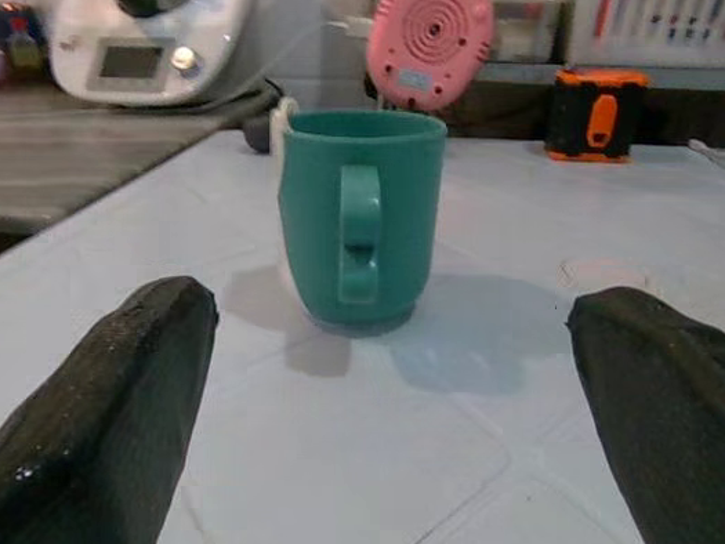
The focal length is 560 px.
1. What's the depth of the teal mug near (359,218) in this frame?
The depth is 217 mm.
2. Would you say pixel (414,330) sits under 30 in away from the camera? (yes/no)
Yes.
